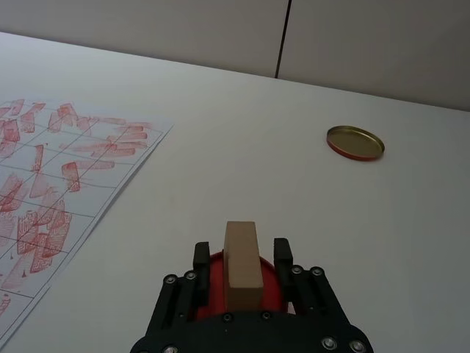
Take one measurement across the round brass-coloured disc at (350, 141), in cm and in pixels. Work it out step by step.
Physical size ~ 6.4 cm
Edge pixels: (326, 134), (382, 152)
Apparent size = sqrt((382 - 326)**2 + (152 - 134)**2) = 59 px
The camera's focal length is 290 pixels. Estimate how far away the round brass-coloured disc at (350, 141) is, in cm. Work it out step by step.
Distance from the camera = focal length * physical size / apparent size = 290 * 6.4 / 59 = 31.5 cm
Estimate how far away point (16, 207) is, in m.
0.221
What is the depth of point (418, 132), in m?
0.370
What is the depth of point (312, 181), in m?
0.278
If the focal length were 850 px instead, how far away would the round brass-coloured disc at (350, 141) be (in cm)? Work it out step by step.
Distance from the camera = focal length * physical size / apparent size = 850 * 6.4 / 59 = 92.2 cm
